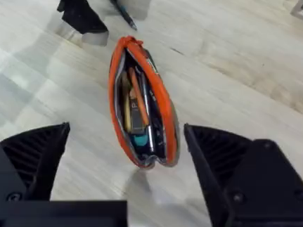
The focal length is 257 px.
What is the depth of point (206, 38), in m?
0.493
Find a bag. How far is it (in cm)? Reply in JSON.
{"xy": [142, 102], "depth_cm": 43.3}
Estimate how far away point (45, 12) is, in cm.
57.8
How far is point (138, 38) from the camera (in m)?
0.519
